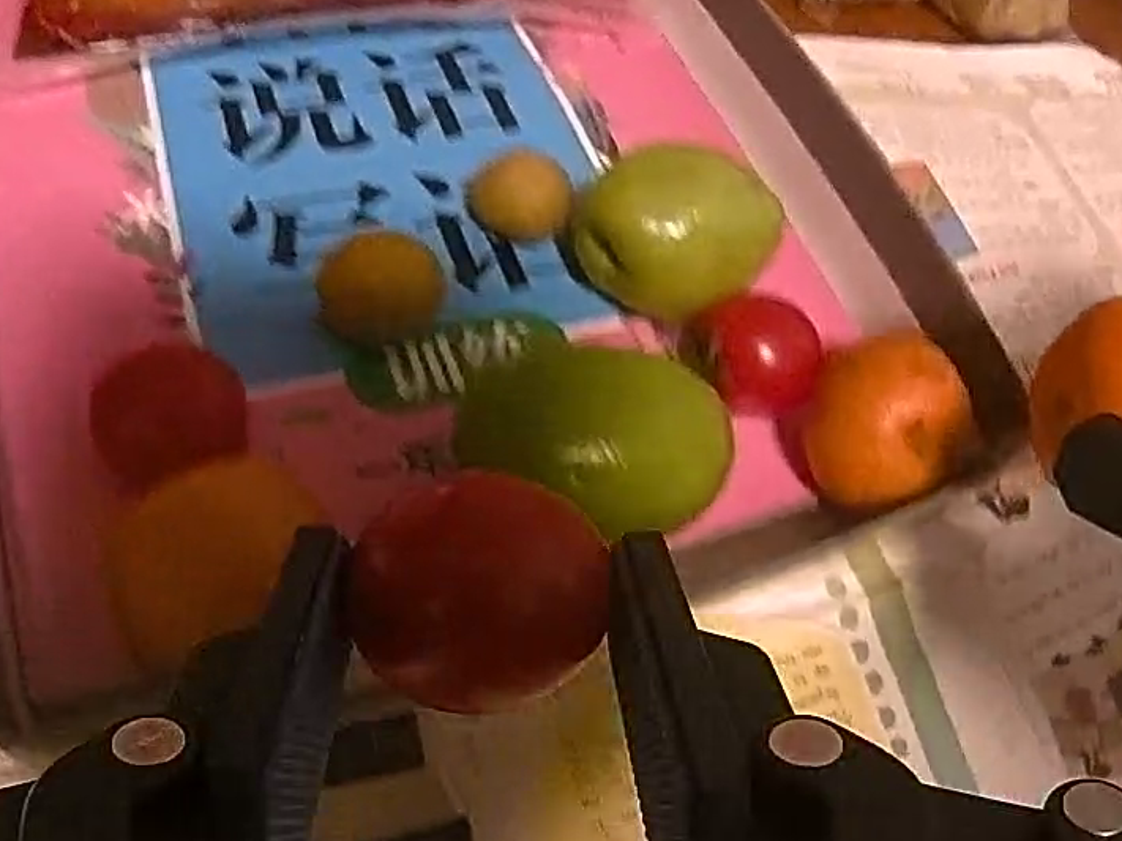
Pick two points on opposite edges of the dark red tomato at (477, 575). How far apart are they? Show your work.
Real size ≈ 2.9 cm
Edges: (477, 472), (477, 712)
Size in pixels = 712 - 472 = 240 px
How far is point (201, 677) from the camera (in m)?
0.09
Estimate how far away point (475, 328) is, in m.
0.22
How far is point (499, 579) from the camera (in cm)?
10.6
